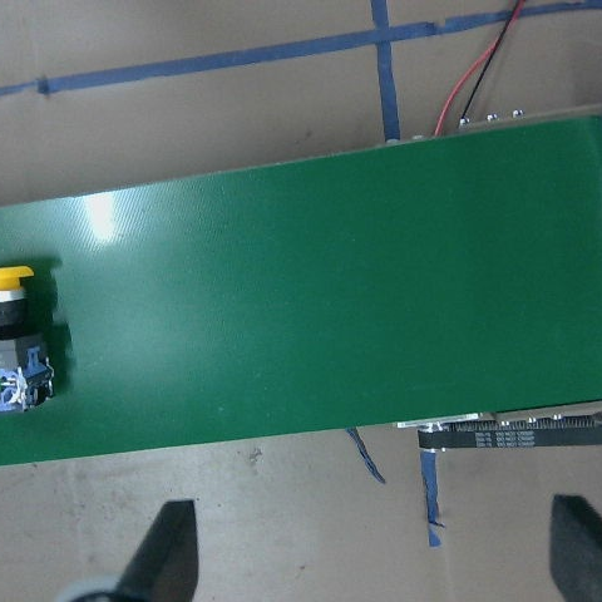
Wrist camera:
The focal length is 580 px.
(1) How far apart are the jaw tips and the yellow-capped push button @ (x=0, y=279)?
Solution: approx. 26.7 cm
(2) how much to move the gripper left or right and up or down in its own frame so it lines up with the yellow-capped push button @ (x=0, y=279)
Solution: 19.6 cm left and 5.1 cm up
